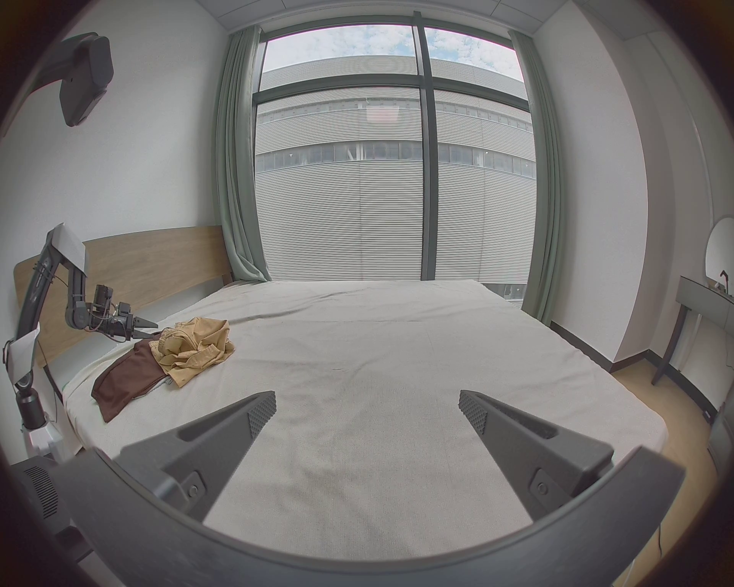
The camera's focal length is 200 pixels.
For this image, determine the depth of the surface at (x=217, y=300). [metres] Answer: Maybe 1.033 metres.
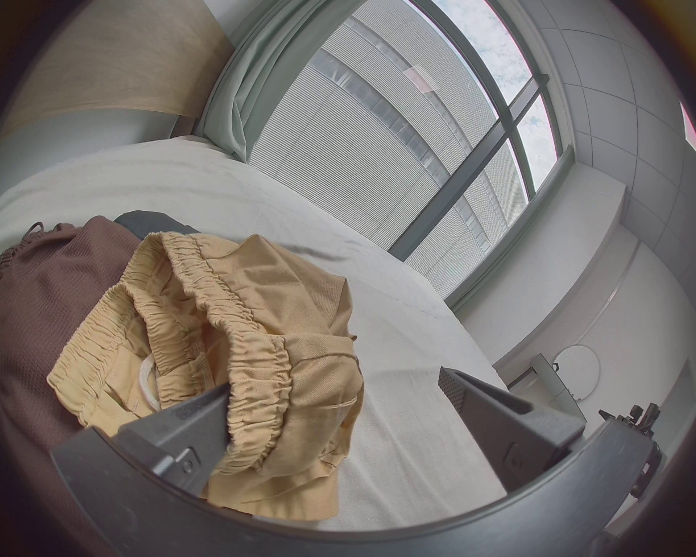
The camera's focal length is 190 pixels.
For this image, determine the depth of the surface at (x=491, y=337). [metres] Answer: Maybe 1.585 metres.
